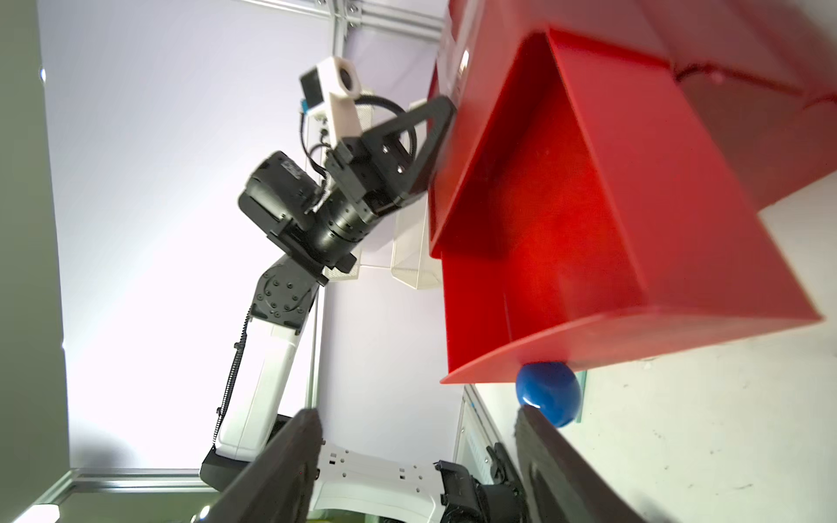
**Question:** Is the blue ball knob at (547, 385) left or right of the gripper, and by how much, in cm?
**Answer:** Right by 5.9 cm

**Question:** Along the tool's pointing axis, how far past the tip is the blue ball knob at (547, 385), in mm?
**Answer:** 30 mm

